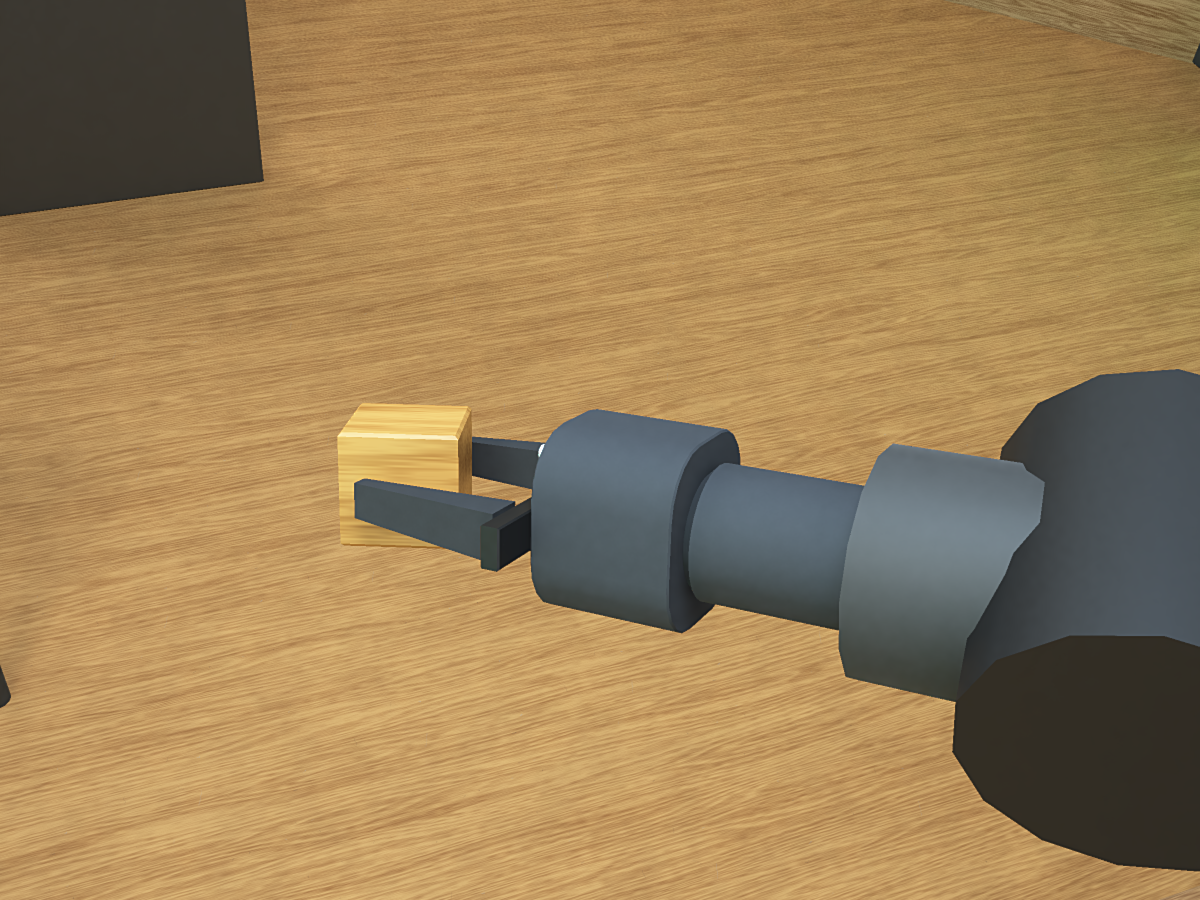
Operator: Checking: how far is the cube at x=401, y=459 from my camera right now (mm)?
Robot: 426 mm
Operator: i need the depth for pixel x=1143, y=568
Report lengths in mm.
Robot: 310 mm
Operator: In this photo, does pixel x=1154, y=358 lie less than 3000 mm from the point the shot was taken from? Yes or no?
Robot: yes
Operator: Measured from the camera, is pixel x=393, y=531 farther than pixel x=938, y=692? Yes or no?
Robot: yes
